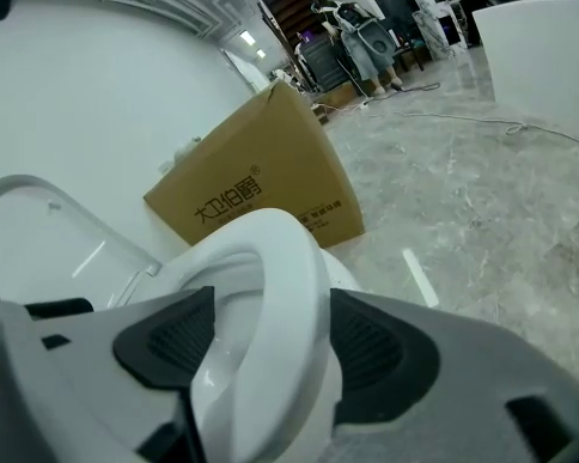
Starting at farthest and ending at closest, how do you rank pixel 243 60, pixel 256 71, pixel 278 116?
1. pixel 256 71
2. pixel 243 60
3. pixel 278 116

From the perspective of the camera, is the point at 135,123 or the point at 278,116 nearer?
the point at 278,116

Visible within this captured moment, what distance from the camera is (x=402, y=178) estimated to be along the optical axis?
0.815 m

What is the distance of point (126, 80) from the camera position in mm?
655

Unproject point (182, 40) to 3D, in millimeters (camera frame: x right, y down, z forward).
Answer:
(-1450, -2632, 1387)

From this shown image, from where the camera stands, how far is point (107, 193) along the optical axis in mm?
543

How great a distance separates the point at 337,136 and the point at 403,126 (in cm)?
68.3

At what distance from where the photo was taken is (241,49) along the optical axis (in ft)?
10.765

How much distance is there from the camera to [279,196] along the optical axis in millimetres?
637

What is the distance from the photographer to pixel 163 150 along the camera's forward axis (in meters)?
0.882

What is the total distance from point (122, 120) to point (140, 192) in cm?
47.6

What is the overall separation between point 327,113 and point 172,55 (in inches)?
90.72

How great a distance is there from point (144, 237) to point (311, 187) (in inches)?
29.79

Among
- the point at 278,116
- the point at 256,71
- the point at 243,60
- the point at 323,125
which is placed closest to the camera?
the point at 278,116

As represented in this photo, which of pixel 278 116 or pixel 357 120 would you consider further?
pixel 357 120

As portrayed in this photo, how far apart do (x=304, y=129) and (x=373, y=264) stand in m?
0.521

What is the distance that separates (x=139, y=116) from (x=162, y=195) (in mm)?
657

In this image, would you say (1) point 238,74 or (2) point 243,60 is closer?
(1) point 238,74

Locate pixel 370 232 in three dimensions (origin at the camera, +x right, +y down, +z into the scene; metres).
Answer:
(0.337, 0.011, 0.739)

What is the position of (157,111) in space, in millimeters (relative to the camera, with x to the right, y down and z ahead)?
(-917, -811, 884)

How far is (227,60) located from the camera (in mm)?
2694

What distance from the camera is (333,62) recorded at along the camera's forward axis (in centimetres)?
207.4

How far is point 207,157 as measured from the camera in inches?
21.43
